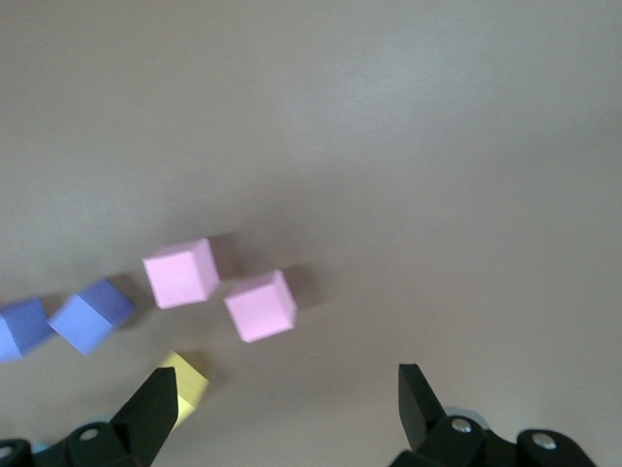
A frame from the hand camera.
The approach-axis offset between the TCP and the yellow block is 13 in.
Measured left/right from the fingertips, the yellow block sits 6 in left.
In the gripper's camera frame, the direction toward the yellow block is down.
